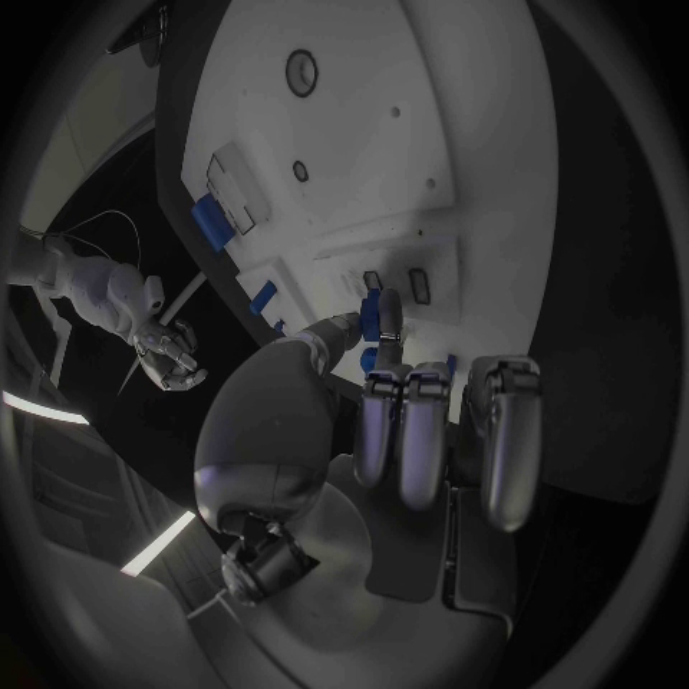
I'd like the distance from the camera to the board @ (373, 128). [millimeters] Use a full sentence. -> The board @ (373, 128) is at a depth of 70 millimeters.
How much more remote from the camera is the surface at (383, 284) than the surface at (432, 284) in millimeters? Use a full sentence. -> The difference in camera distance, the surface at (383, 284) minus the surface at (432, 284), is 25 millimeters.
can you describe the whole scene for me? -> a metallic robot hand is reaching over a pale work surface and pinching a small blue piece between its thumb and a finger. the surface has holes and slots outlined in dark, with a few other blue pieces lying around. off to the left there's another robot hand and arm against a dark background, with some bright strips of light below it.
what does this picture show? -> a dim, round-edged view of a robot hand holding a small blue piece over a light board with slots in it, with a second robot hand off to the left.
